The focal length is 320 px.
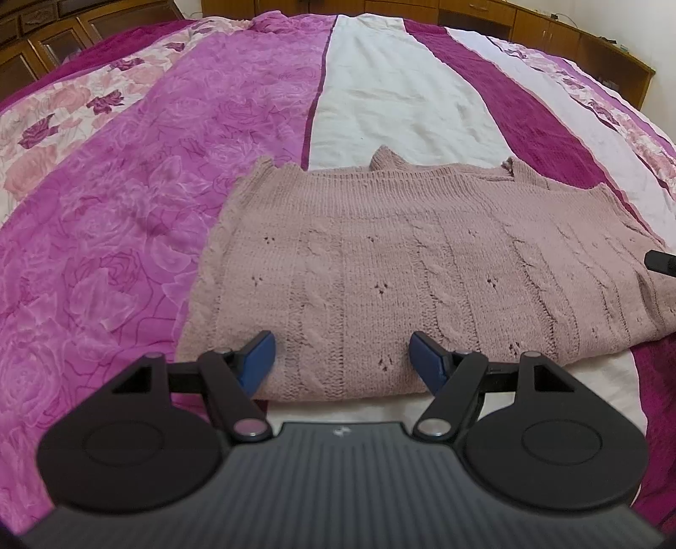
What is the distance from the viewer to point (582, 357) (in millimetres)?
156

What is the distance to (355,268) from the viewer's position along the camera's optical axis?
0.201 metres

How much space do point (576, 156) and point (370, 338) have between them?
1.521ft

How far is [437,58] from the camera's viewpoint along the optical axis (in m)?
0.635

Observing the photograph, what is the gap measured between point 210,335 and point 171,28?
1366mm

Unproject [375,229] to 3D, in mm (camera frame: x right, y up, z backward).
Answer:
(24, 24, -233)

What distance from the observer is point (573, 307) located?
169mm

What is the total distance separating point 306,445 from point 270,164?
26.9cm

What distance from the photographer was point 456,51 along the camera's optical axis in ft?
2.442

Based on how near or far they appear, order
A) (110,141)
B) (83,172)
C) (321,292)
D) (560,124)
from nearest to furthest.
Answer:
(321,292) → (83,172) → (110,141) → (560,124)

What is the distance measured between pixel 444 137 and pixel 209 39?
0.767 metres

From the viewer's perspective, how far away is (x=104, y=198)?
0.282 meters

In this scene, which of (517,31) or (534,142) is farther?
(517,31)

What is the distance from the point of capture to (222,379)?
7.8cm

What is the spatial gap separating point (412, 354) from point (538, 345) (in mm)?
87

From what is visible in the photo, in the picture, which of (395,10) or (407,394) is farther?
(395,10)

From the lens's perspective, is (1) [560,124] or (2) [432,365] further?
(1) [560,124]

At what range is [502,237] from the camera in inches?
8.63

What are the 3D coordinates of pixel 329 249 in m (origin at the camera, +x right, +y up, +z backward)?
(-0.009, 0.008, -0.216)

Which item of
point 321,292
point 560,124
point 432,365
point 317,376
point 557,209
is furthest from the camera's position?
point 560,124

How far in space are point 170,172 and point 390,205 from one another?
0.232 meters

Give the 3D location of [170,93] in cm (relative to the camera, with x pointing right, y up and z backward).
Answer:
(-29.2, 28.6, -41.9)

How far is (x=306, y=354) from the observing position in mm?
160
